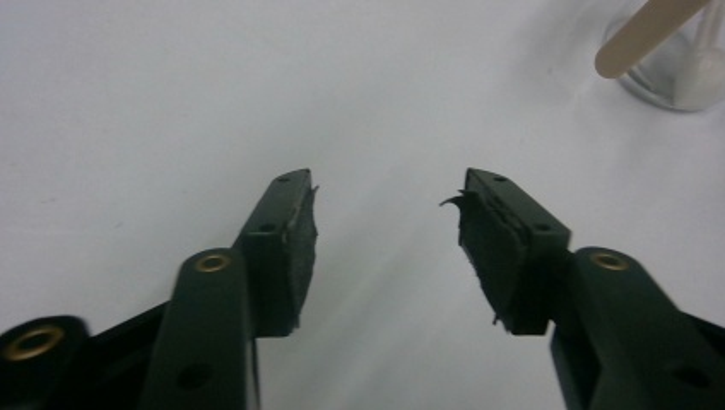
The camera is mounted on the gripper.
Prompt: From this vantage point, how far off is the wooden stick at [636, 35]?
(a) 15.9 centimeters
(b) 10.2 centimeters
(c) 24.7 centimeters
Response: a

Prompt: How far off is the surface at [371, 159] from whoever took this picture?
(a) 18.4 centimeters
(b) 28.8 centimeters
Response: a

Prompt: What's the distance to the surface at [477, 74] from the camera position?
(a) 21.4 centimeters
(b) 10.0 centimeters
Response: a

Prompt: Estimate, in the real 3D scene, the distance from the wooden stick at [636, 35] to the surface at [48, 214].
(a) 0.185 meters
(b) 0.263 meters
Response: b

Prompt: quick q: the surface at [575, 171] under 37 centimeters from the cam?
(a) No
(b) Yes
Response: b

